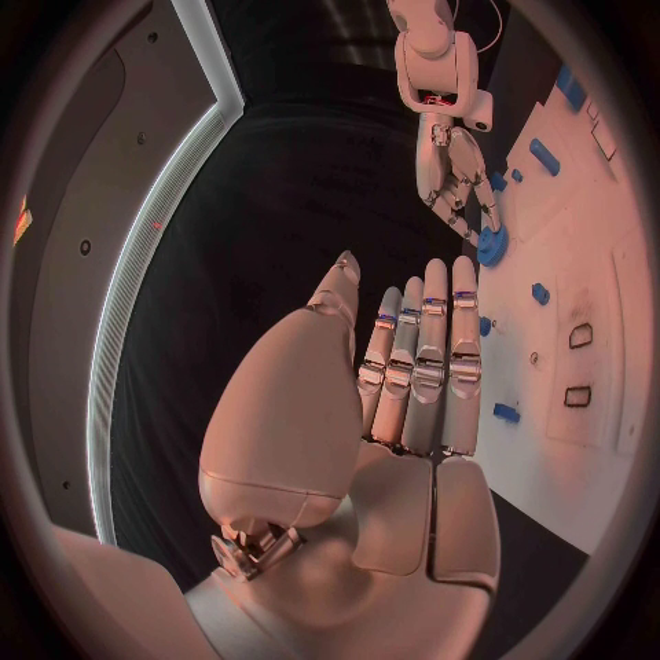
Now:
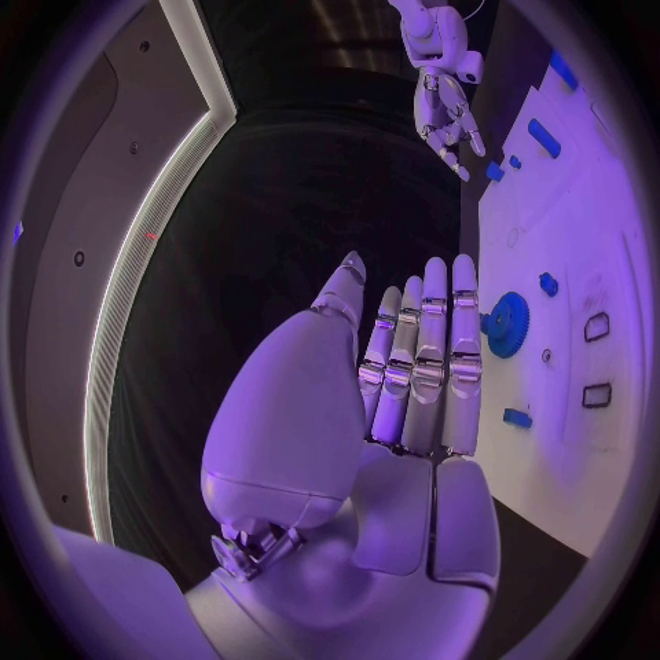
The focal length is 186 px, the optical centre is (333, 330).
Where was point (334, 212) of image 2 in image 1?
[340, 210]
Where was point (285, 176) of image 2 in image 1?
[292, 172]
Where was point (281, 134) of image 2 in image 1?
[288, 129]
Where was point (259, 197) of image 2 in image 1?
[265, 191]
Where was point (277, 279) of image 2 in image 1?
[282, 274]
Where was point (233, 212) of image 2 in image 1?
[239, 205]
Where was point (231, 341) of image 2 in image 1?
[236, 333]
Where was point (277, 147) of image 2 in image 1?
[284, 142]
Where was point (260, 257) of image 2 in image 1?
[266, 251]
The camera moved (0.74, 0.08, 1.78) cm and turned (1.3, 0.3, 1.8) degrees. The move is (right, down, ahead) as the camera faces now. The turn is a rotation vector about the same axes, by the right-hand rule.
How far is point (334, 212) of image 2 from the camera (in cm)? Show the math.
Same point in image 1: (340, 210)
Lens distortion: too large to triangulate
Estimated depth ≈ 66.1 cm
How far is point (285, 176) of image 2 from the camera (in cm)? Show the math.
Same point in image 1: (292, 172)
Lens distortion: too large to triangulate
Estimated depth ≈ 75.1 cm
